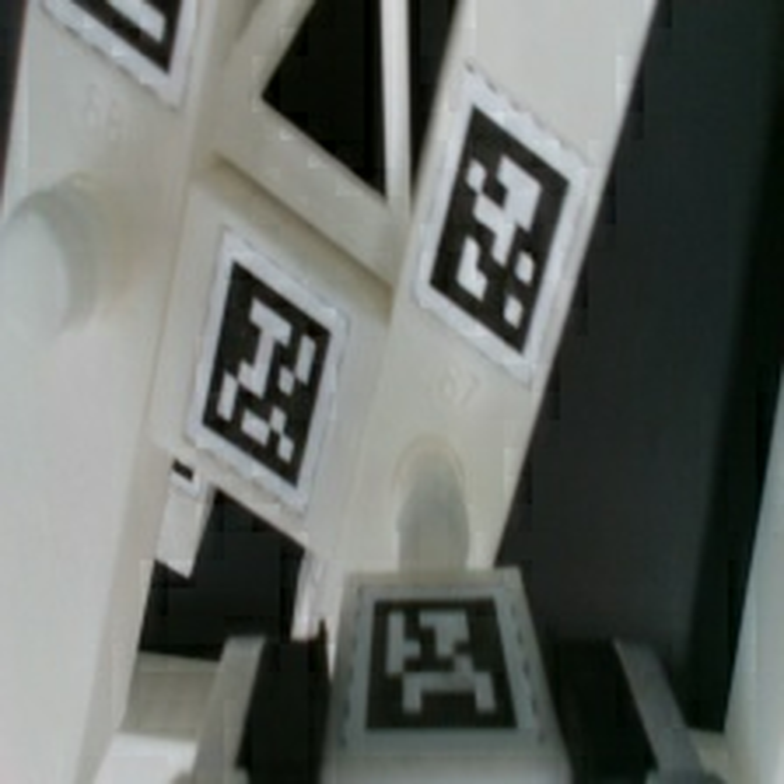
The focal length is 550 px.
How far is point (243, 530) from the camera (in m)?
0.220
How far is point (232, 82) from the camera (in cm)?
10.7
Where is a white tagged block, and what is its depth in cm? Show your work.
Location: (274, 348)
Edge pixels: (165, 336), (373, 382)
Size in pixels = √((373 - 165)² + (382 - 336)²) = 213 px
Physical size ≈ 4.0 cm
Depth = focal length × physical size / size in pixels = 550 × 4.0 / 213 = 10.3 cm
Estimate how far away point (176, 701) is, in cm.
21.2
